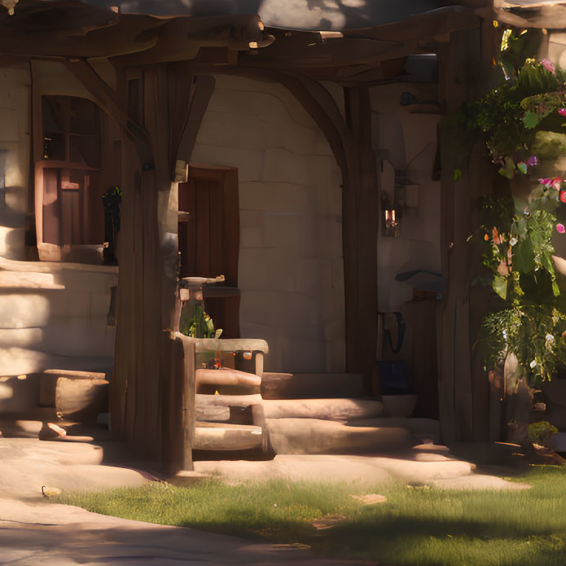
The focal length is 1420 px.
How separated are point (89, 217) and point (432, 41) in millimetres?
2974

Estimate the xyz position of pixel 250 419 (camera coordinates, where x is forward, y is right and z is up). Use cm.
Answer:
(997, -22, -94)

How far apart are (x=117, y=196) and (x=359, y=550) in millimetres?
5142

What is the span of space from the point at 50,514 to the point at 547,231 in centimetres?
412

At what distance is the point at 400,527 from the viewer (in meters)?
7.31

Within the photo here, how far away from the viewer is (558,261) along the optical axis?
33.6 ft

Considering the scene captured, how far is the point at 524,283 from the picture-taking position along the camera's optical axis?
10.2 meters

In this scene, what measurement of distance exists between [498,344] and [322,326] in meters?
2.02

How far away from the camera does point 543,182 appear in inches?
391

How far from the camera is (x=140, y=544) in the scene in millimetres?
7012

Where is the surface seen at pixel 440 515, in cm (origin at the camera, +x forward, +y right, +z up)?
(764, 85, -125)

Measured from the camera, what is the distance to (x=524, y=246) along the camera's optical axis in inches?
395

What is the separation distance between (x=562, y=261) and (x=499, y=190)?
69 cm

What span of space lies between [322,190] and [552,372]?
2.46m

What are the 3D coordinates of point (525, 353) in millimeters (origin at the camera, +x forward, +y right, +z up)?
(10052, 1727, -506)

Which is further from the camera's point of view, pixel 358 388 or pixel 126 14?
pixel 358 388

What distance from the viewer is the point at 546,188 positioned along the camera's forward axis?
33.2ft

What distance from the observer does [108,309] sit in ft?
35.5

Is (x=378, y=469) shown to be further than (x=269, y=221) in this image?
No

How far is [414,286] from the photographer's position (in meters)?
11.6
